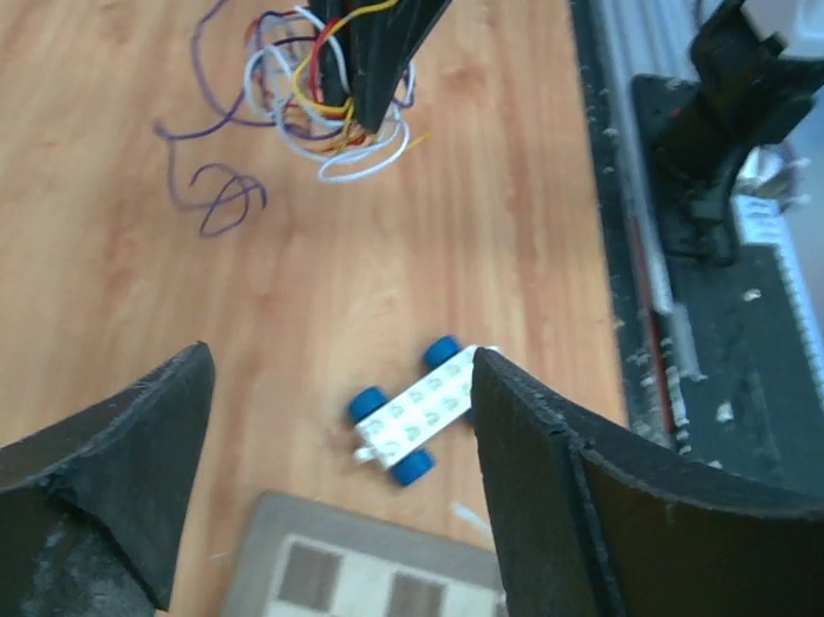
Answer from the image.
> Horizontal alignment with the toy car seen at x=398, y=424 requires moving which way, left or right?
right
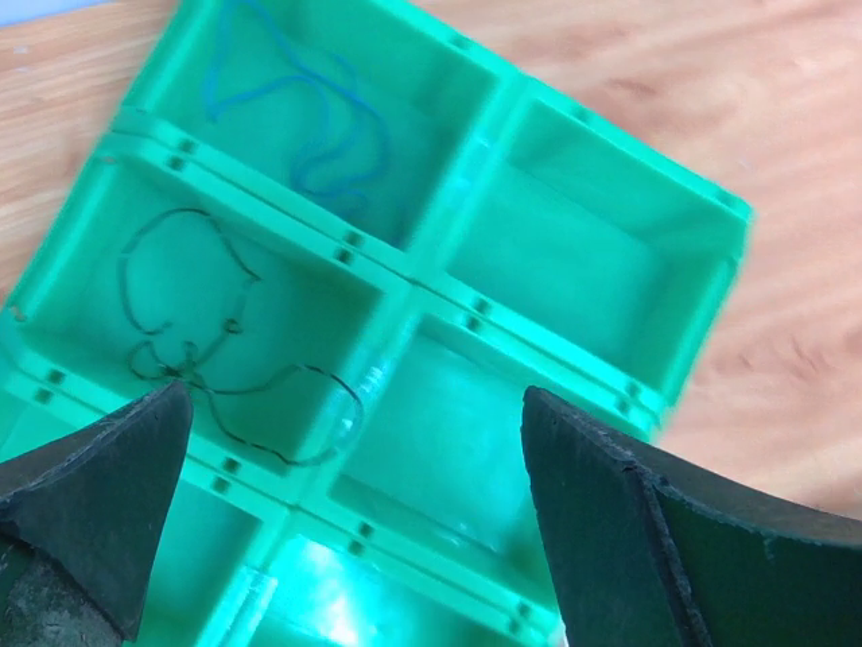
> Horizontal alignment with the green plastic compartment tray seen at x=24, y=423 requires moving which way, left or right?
left
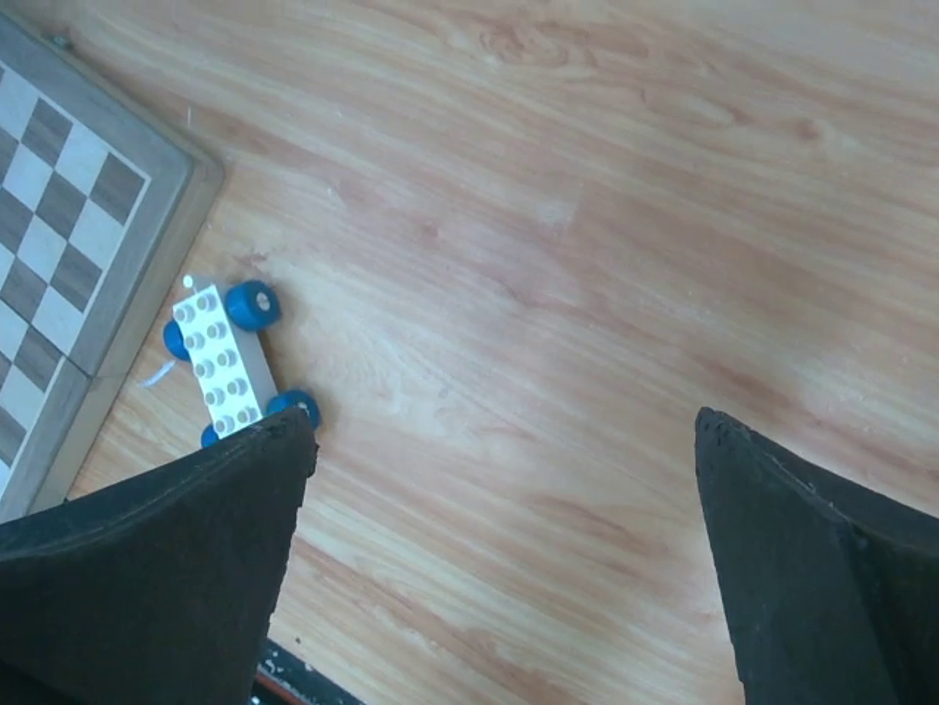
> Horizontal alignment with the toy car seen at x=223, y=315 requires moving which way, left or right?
left
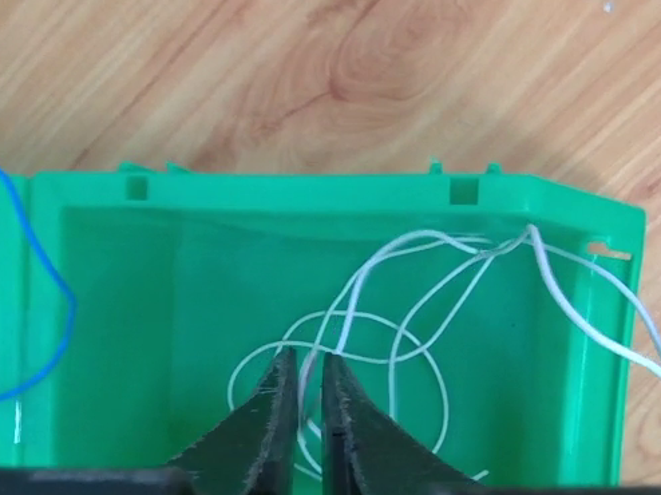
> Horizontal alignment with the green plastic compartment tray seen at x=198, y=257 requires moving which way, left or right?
left
